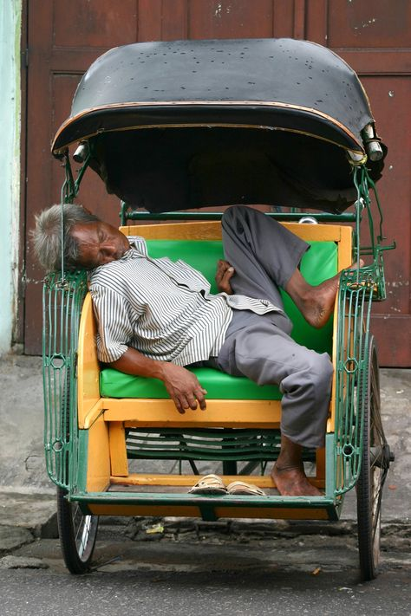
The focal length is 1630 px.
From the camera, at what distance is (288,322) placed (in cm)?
660

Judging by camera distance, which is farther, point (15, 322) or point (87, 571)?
point (15, 322)

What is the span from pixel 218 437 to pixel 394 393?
3347mm

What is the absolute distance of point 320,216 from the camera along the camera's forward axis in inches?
287

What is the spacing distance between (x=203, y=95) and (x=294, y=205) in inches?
82.4

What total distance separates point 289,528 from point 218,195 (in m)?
1.60

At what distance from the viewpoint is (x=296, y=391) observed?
5.70 metres

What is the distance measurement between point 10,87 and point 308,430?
4866 millimetres

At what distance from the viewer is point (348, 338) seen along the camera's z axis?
579 centimetres

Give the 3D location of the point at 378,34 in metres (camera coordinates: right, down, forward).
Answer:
(1.02, -1.62, 9.63)

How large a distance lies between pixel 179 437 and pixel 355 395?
90cm

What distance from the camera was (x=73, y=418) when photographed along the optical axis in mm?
5781

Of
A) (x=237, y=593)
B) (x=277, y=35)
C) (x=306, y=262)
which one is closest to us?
(x=237, y=593)

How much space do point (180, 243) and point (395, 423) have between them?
2177 millimetres

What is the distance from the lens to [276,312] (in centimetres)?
658

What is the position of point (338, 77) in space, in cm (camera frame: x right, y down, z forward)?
(49, -84, 597)

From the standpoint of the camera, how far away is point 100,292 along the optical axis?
6125mm

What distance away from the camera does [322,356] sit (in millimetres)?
5811

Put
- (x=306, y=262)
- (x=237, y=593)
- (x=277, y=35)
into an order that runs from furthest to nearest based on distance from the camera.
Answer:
1. (x=277, y=35)
2. (x=306, y=262)
3. (x=237, y=593)

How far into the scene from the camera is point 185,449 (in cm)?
627

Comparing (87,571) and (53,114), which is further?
(53,114)

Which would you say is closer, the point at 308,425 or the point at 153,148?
the point at 308,425

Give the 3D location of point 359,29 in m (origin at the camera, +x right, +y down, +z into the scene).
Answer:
(0.91, -1.65, 9.65)
